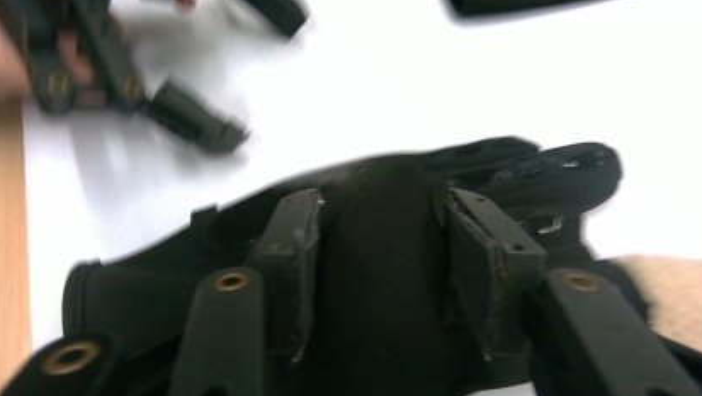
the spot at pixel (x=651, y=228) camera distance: 15.3 centimetres
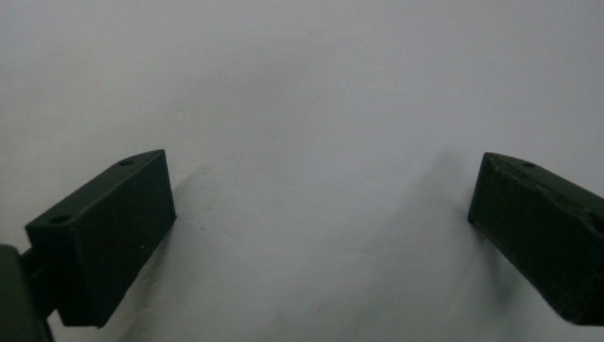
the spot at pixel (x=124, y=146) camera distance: 10.6 centimetres
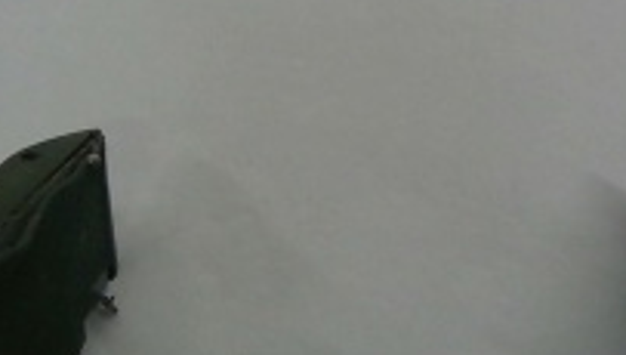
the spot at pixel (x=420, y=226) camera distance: 11.1 centimetres
